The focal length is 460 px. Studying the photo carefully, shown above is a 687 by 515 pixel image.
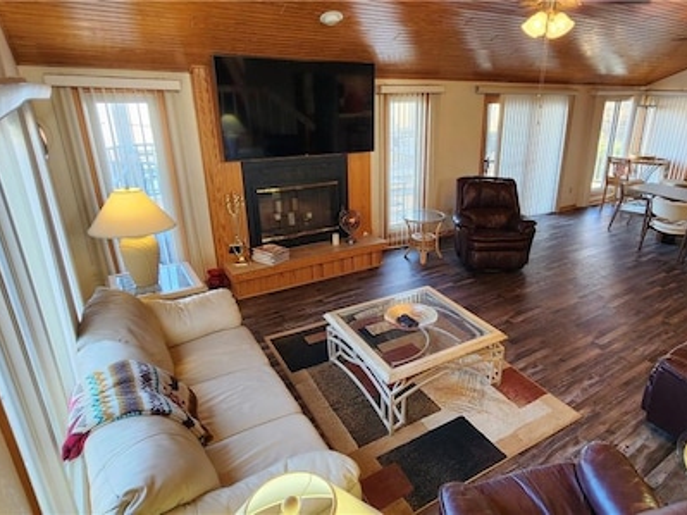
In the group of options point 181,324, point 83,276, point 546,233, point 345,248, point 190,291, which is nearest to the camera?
point 181,324

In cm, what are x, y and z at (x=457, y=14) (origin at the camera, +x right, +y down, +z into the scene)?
(94, -198, 360)

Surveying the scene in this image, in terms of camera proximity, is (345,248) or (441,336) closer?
(441,336)

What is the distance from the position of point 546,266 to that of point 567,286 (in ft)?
1.94

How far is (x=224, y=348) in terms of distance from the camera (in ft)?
9.34

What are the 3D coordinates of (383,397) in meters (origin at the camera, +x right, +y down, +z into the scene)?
(0.25, 0.84, 2.75)

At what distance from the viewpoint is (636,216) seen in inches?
256

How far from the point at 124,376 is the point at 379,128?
385cm

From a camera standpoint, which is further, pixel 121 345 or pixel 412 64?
pixel 412 64

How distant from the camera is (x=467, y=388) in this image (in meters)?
3.04

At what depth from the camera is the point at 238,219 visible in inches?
184

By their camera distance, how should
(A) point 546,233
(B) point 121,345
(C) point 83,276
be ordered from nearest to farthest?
(B) point 121,345, (C) point 83,276, (A) point 546,233

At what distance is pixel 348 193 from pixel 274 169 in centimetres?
87

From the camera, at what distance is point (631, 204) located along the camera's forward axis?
19.0ft

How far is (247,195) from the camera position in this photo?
15.2ft

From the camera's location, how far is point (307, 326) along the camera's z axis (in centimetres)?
399

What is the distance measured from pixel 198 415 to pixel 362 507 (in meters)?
1.57

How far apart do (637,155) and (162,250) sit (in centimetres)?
741

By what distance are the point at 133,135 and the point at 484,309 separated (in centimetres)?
334

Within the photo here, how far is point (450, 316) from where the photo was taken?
3304 millimetres

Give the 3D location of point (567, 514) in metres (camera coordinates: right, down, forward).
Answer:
(0.85, 0.97, 1.61)

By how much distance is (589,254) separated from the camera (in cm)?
526
